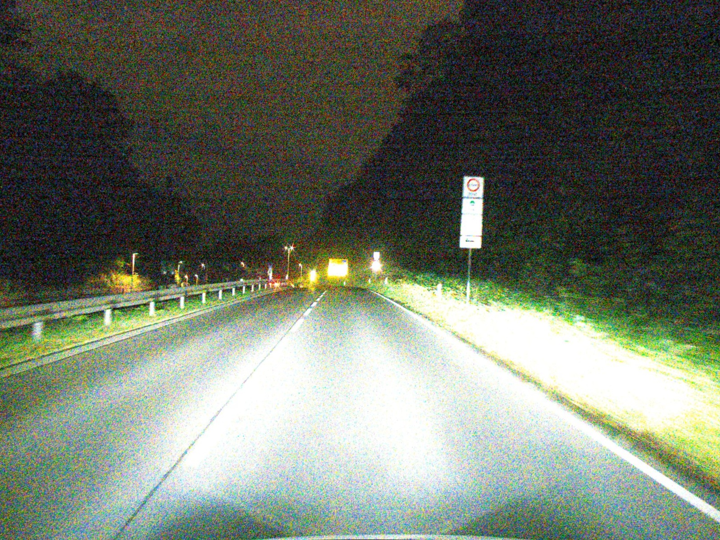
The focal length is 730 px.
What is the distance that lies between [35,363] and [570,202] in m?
10.4

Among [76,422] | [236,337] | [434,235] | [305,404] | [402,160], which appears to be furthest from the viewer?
[402,160]

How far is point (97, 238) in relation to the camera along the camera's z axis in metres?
56.4

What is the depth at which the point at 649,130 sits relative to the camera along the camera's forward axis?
1157 cm

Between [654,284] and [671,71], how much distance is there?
124 inches

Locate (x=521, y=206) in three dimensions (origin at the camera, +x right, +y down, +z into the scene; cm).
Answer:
(534, -200, 2390)

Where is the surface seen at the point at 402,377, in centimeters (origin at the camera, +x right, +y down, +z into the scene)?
(61, 146, 1038)

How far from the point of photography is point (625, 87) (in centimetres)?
1549

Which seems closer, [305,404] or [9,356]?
[305,404]

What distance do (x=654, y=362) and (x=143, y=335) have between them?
43.8ft

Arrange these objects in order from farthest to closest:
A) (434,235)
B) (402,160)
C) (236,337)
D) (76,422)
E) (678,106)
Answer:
(402,160)
(434,235)
(236,337)
(678,106)
(76,422)

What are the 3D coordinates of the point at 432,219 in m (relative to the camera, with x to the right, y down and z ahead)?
(3.38, -2.24, 33.78)

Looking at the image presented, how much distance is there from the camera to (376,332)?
1760 centimetres

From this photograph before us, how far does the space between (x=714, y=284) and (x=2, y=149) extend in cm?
3714

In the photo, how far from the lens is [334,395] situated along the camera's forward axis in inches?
348

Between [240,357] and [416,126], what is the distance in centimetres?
4667

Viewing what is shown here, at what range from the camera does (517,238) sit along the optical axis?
1727cm

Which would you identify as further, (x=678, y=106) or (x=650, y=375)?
(x=678, y=106)

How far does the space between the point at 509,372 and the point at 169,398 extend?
5.00 metres

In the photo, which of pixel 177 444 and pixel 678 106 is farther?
pixel 678 106

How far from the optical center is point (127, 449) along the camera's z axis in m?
6.18

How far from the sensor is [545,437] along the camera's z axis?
22.2ft

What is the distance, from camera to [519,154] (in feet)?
83.4
